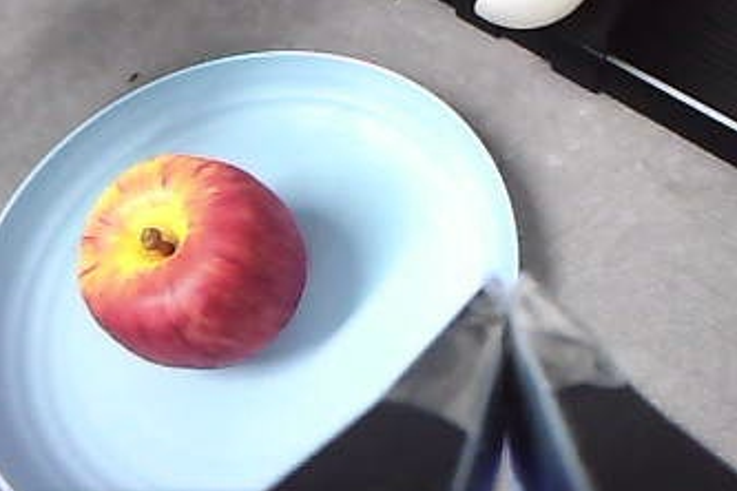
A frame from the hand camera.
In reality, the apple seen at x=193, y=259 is 2.9 in wide.
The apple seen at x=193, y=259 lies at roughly 12.6 in from the camera.
